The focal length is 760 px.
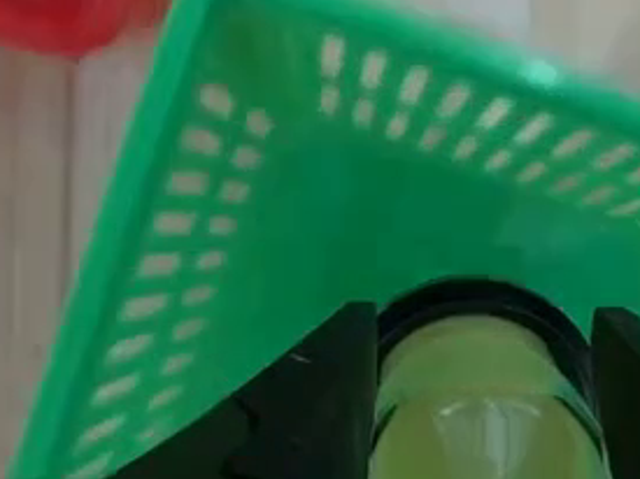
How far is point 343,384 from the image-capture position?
0.266ft

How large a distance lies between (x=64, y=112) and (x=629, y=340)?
5.01 inches

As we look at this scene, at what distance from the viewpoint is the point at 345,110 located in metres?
0.149

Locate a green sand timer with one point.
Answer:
[471,426]

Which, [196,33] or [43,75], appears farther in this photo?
[43,75]

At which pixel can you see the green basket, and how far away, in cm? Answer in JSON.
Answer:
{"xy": [252, 252], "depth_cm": 15.9}

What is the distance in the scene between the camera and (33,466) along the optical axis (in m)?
0.114

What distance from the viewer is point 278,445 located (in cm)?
6.7

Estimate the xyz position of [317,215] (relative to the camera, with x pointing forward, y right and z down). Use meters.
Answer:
(0.157, 0.000, -0.005)

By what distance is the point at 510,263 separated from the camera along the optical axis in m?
0.157

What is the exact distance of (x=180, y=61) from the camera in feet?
0.340

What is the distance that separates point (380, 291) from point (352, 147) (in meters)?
0.031

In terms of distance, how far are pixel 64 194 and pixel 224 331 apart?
0.045 meters

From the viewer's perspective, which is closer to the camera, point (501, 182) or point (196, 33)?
point (196, 33)

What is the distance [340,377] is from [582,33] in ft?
0.371

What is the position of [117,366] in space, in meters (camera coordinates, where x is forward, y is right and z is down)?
(0.125, -0.031, 0.020)

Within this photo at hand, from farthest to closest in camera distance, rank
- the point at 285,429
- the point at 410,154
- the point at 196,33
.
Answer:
the point at 410,154 > the point at 196,33 > the point at 285,429

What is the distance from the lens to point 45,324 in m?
0.170

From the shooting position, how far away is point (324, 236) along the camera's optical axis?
15.7cm
